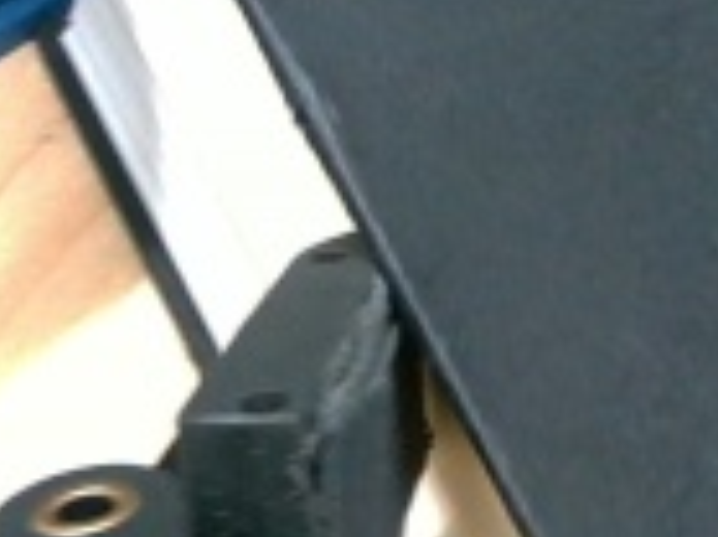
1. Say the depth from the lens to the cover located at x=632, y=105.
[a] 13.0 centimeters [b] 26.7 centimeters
[a] 13.0 centimeters
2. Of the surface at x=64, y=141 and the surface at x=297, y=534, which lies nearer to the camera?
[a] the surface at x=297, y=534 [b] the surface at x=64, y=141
[a] the surface at x=297, y=534
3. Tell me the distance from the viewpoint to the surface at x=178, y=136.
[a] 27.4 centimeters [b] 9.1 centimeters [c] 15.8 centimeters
[c] 15.8 centimeters
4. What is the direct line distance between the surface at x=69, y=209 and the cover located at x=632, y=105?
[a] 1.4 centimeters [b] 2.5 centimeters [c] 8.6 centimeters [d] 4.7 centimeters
[c] 8.6 centimeters
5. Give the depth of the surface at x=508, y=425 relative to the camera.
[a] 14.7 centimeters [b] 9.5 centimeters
[b] 9.5 centimeters
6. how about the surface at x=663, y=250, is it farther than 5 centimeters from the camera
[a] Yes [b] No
[a] Yes
